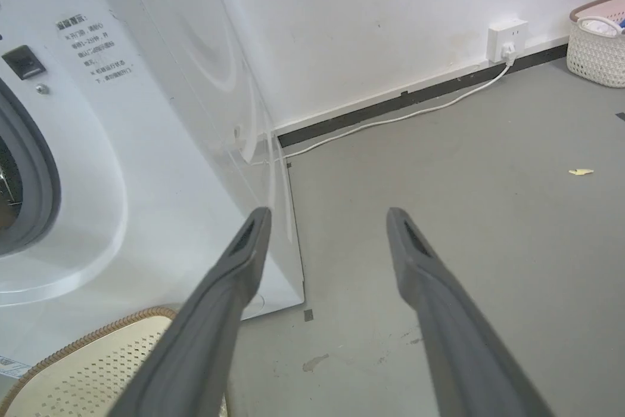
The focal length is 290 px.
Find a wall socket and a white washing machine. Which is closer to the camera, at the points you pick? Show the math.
Wall socket: pixel (509, 31), depth ≈ 81.8 cm
White washing machine: pixel (103, 76), depth ≈ 23.7 cm
Comparison: 23.7 < 81.8
Closer to the camera: white washing machine
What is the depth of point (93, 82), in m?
0.24
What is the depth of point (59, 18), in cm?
20.7
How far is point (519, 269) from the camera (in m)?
0.52
